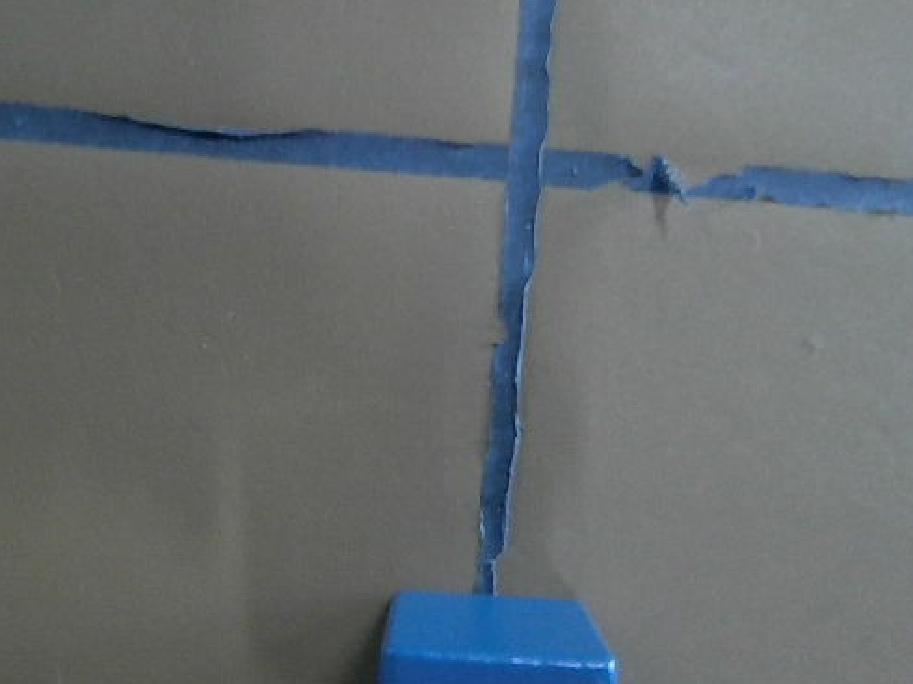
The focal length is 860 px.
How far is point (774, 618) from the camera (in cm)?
23.0
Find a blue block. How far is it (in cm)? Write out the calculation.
Location: (462, 653)
Endpoints: (382, 655), (612, 655)
Size in pixels = 612 − 382 = 230 px
Real size ≈ 4.9 cm
Depth = focal length × real size / size in pixels = 860 × 4.9 / 230 = 18.3 cm
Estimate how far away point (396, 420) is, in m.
0.229
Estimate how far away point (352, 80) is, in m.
0.233
